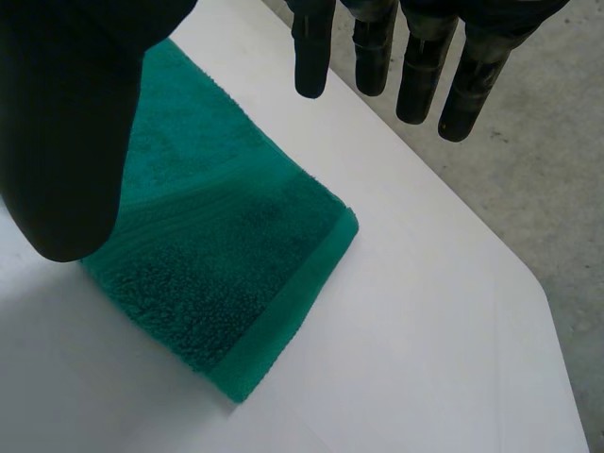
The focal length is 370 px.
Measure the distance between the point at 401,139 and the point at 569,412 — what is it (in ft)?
1.428

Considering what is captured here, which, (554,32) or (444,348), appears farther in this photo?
(554,32)

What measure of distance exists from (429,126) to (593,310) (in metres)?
0.404

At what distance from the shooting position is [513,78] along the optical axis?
1.770ft

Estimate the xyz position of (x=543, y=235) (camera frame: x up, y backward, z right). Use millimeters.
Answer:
(-19, -598, 396)

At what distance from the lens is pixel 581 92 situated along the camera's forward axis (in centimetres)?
51.2

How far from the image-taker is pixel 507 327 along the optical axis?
0.399 metres

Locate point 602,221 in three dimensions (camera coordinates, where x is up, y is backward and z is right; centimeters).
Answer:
(0.3, -55.7, 46.0)

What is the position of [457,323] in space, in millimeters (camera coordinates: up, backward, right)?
(-89, -329, 141)

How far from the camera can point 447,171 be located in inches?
24.57

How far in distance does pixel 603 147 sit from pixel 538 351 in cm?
31.9

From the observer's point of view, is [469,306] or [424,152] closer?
[469,306]

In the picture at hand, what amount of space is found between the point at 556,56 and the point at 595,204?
226 millimetres

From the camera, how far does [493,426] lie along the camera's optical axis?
268 mm

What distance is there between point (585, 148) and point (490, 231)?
176mm

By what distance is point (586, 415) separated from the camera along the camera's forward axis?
2.217 ft

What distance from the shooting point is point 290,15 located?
0.641 meters

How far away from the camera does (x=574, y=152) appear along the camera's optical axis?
0.540 meters

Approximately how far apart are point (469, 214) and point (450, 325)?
0.326 m

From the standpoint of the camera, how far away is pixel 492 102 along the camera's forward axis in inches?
22.12

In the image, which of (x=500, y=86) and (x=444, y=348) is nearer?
(x=444, y=348)
